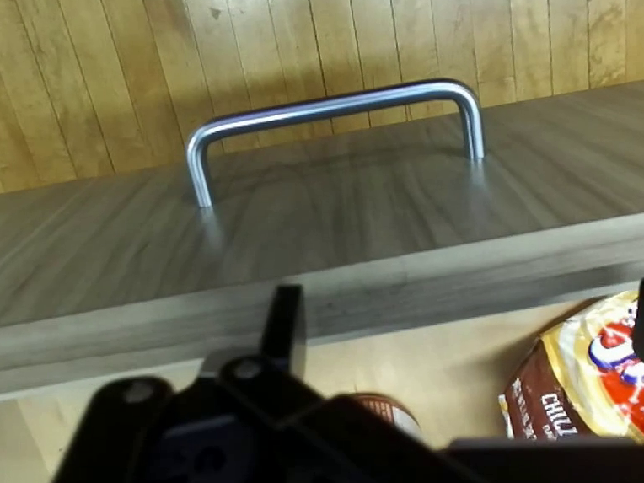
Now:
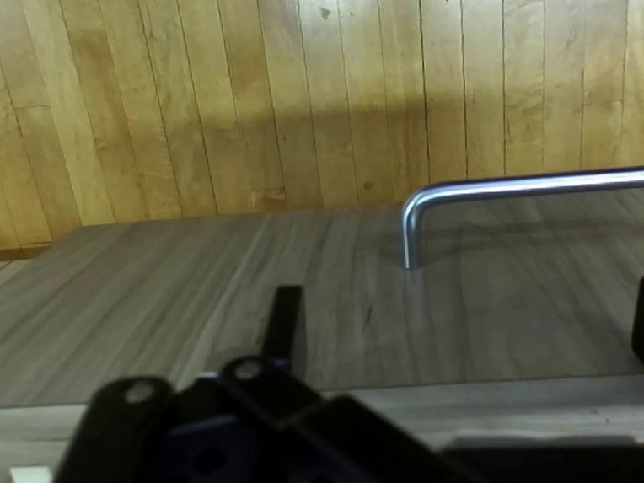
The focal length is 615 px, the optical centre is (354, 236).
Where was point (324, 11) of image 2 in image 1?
[214, 11]
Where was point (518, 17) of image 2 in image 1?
[406, 2]
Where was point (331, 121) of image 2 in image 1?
hidden
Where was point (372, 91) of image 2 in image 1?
[272, 87]
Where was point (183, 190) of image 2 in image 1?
hidden
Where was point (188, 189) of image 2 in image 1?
hidden
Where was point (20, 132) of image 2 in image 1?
out of view
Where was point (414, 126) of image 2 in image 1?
hidden
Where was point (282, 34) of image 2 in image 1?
[175, 38]
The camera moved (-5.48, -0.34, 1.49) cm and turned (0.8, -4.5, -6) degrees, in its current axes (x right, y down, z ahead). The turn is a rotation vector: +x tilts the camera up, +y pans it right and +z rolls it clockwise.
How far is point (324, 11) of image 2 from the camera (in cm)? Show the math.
Match in image 1: (214, 11)
Lens distortion: small
Without the rotation = (214, 11) rotated by (-0.8, 4.5, 6) degrees = (288, 13)
Parallax in x = 288 − 324 = -36 px
Pixels from centre = 288 − 354 = -66 px
Depth = (focal length × move right − pixels from centre × move ahead) / parallax = (615 × (-5.48) − (-66) × 1.49) / (-36) = (-3370.2 − (-98.34)) / (-36) = -3271.86 / (-36) = 90.9 cm
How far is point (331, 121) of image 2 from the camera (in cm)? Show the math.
Match in image 1: hidden, so can't triangulate
Depth by eye ≈ 94.7 cm
